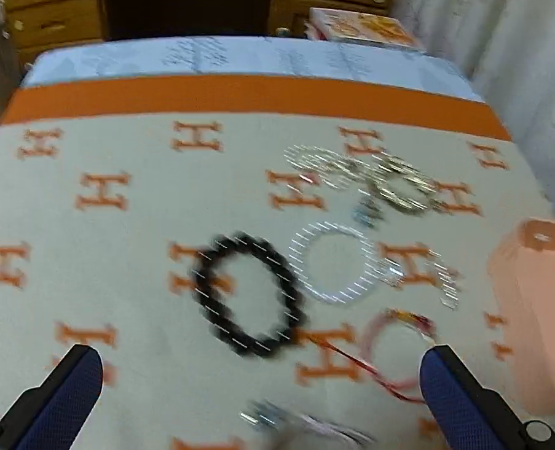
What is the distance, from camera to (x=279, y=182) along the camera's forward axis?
1.137ft

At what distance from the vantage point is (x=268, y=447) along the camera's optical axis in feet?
0.711

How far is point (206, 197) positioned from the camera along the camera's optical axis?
0.327 meters

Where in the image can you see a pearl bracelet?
(337, 262)

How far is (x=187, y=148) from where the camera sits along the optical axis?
1.177 ft

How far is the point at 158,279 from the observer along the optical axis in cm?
27.7

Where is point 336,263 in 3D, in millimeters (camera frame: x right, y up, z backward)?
(48, -31, -304)

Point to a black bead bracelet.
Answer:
(249, 296)

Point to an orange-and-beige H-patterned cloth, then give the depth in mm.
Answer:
[137, 219], 305 mm

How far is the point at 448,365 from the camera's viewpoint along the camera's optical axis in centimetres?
9.5

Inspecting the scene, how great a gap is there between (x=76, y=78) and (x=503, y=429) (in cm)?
52.7

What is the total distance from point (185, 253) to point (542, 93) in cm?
60.6

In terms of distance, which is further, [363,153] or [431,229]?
[363,153]

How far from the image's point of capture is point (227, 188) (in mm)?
335

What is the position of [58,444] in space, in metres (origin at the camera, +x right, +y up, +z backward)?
(-0.053, -0.053, -0.069)

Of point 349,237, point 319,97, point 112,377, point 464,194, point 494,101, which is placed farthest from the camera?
point 494,101

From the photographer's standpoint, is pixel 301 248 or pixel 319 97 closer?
pixel 301 248

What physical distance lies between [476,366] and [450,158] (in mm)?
241

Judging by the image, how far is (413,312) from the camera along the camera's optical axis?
287 mm

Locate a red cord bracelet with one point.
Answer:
(395,354)

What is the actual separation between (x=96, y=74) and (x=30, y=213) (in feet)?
0.745
